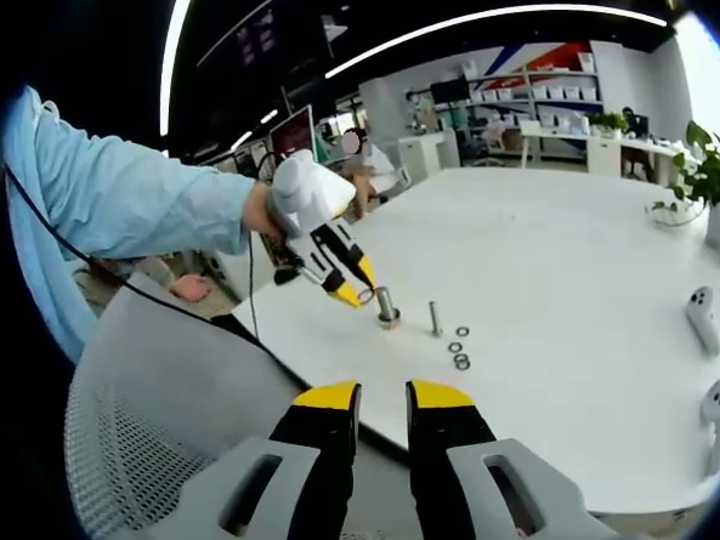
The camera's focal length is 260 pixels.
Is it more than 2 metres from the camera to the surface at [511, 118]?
yep
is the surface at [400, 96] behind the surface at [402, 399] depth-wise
yep
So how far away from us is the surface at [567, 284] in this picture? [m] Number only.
0.33
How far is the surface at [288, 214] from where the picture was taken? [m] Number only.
0.24
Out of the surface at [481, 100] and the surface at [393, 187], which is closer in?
surface at [393, 187]
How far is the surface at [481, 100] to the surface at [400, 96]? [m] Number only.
1.95
